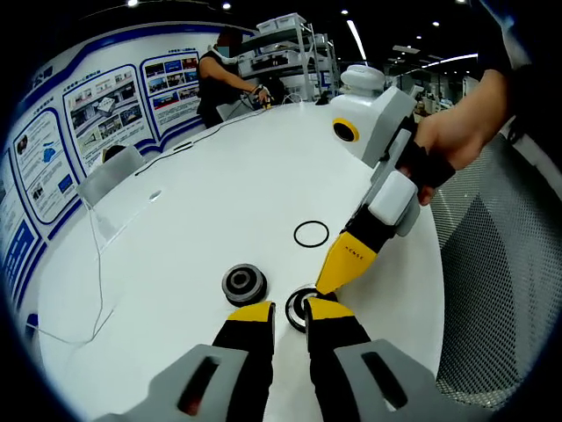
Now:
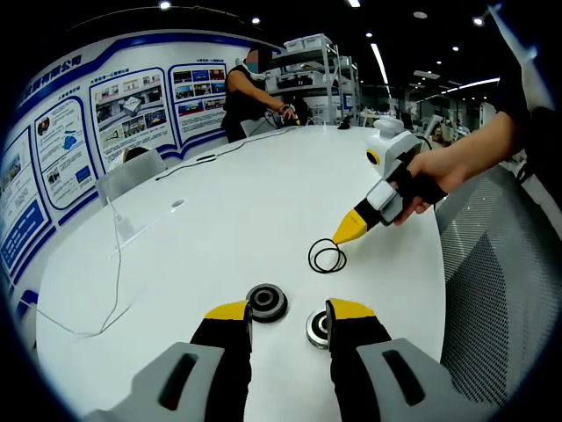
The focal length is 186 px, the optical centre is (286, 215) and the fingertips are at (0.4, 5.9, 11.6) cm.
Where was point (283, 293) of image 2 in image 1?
[261, 273]
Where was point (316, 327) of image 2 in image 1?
[299, 308]
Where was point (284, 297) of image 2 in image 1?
[262, 277]
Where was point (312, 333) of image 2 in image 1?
[294, 315]
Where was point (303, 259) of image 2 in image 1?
[287, 237]
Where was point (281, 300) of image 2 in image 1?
[259, 280]
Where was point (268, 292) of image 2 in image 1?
[244, 273]
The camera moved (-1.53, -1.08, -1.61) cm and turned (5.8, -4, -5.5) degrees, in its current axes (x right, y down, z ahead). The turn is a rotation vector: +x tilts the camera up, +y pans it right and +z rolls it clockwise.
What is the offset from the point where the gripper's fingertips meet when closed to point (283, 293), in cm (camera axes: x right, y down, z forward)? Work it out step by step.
In image 1: (261, 273)
Lens distortion: small
Corrected for the turn = (261, 273) rotated by (-5.8, 4, 5.5) degrees = (267, 292)
Disparity in x = 267 - 283 = -16 px
Pixels from centre = 267 - 286 = -19 px
Depth = (focal length · move right - pixels from centre · move ahead) / disparity = (186 · (-1.53) - (-19) · (-1.61)) / (-16) = (-284.58 - 30.59) / (-16) = -315.17 / (-16) = 19.7 cm
Right of the camera ≈ -0.4 cm
Down from the camera ≈ 8.8 cm
Offset = (right, down, depth) - fingertips = (-0.4, 8.8, 19.7) - (0.4, 5.9, 11.6) = (-0.8, 2.9, 8.1) cm
Between the fingers? no
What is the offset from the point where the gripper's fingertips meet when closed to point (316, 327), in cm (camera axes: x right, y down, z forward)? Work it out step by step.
In image 1: (299, 308)
Lens distortion: too large to triangulate
Estimated depth ≈ 14.6 cm
Right of the camera ≈ 2.7 cm
Down from the camera ≈ 10.2 cm
Offset = (right, down, depth) - fingertips = (2.7, 10.2, 14.6) - (0.4, 5.9, 11.6) = (2.3, 4.3, 3.0) cm
Between the fingers? no
